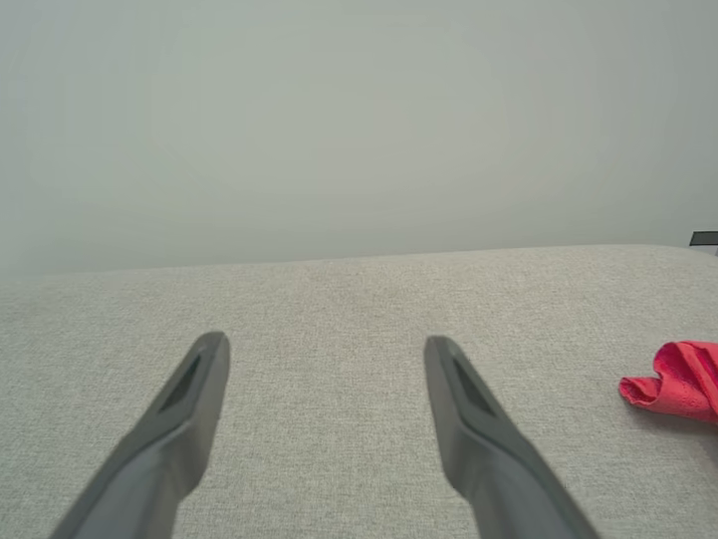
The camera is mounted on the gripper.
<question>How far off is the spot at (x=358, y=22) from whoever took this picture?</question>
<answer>569 mm.</answer>
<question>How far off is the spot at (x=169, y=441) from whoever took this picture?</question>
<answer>77 mm.</answer>
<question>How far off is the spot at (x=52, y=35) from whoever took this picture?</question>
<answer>602 mm.</answer>
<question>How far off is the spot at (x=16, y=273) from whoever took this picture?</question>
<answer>819 mm.</answer>
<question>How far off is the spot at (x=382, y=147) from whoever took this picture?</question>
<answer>640 mm.</answer>
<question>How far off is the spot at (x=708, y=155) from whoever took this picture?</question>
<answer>616 mm.</answer>
